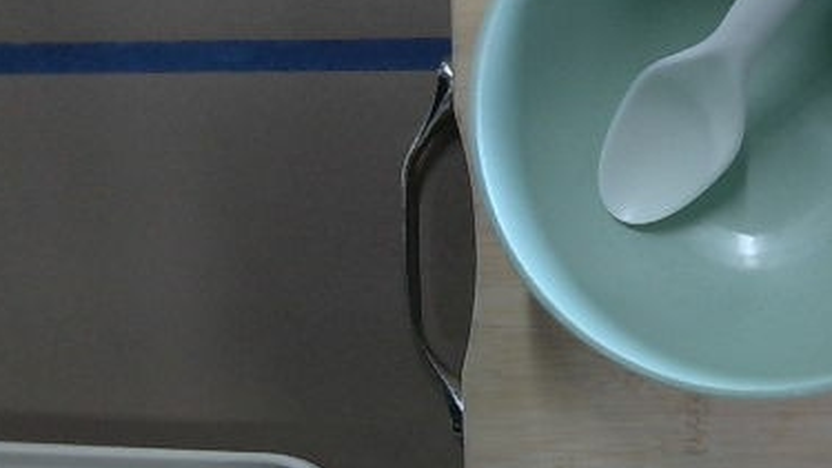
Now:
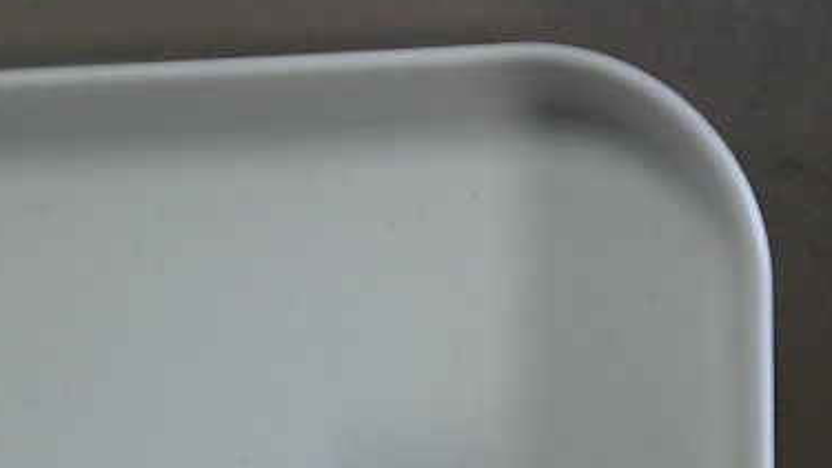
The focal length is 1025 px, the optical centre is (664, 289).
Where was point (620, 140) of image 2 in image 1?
[334, 466]
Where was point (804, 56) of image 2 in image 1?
[421, 434]
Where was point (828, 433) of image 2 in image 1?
out of view
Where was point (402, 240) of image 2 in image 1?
out of view
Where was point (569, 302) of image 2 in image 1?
out of view
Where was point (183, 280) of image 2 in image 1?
out of view
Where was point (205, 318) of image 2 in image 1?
out of view
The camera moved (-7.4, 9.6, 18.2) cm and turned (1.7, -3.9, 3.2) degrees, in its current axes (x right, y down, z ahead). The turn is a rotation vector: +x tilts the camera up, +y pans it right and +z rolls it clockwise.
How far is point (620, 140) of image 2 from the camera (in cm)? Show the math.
In image 1: (334, 466)
Lens distortion: small
Corrected for the turn = (334, 466) rotated by (-1.7, 3.9, -3.2) degrees = (419, 510)
Parallax in y = 510 - 140 = 370 px
Pixels from centre = 510 - 289 = 221 px
Depth = (focal length × move down - pixels from centre × move ahead) / parallax = (1025 × 9.6 - 221 × 18.2) / 370 = (9840 - 4022.2) / 370 = 5817.8 / 370 = 15.7 cm
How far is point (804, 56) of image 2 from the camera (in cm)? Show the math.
In image 1: (421, 434)
Lens distortion: small
Corrected for the turn = (421, 434) rotated by (-1.7, 3.9, -3.2) degrees = (502, 474)
Parallax in y = 474 - 56 = 418 px
Pixels from centre = 474 - 289 = 185 px
Depth = (focal length × move down - pixels from centre × move ahead) / parallax = (1025 × 9.6 - 185 × 18.2) / 418 = (9840 - 3367) / 418 = 6473 / 418 = 15.5 cm
